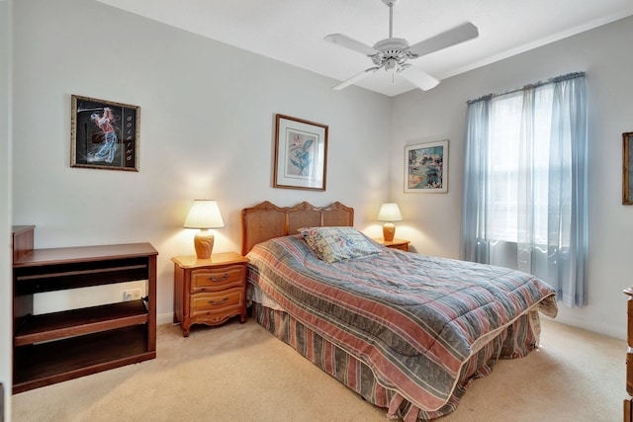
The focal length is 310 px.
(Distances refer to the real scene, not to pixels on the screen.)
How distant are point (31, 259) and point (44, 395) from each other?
82cm

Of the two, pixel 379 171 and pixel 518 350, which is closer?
pixel 518 350

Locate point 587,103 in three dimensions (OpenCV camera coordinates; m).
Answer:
(2.48, -0.99, 2.81)

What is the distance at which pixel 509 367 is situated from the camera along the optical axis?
219 centimetres

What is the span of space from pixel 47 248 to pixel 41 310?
47 cm

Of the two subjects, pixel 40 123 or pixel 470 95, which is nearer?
pixel 40 123

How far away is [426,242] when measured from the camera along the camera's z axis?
164 inches

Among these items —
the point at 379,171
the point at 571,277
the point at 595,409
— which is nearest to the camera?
the point at 595,409

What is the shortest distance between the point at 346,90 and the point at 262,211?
2.03 metres

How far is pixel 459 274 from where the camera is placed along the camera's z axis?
2.40m

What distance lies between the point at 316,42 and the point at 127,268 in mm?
2659

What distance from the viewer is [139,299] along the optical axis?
2605 mm

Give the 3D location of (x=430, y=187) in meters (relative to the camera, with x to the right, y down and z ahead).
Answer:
(1.54, -0.32, 4.12)

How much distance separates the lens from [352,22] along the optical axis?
2721 millimetres

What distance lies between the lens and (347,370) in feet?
6.29

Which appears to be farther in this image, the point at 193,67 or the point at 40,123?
the point at 193,67

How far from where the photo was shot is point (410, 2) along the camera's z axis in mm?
2434

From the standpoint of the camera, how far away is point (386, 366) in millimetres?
1589

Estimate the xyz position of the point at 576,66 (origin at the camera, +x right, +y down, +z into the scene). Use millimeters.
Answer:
(2445, -1360, 2881)

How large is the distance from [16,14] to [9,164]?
2.81 m

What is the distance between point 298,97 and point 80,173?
2.31m

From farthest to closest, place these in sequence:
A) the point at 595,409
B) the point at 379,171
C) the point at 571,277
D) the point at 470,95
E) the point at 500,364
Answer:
the point at 379,171 > the point at 470,95 > the point at 571,277 > the point at 500,364 > the point at 595,409

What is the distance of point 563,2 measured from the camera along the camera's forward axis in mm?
2441
